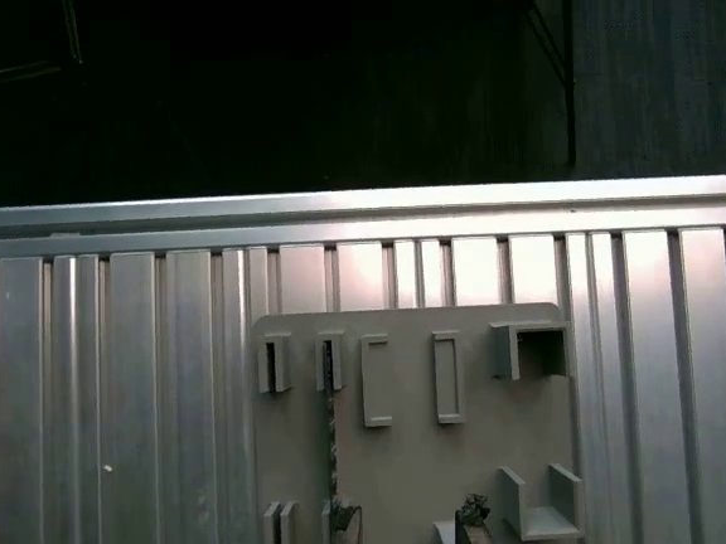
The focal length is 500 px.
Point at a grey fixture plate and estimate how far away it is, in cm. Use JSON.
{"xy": [426, 437], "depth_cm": 33.2}
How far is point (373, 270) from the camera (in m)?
0.344
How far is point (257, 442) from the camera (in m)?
0.333
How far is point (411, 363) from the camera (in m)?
0.334
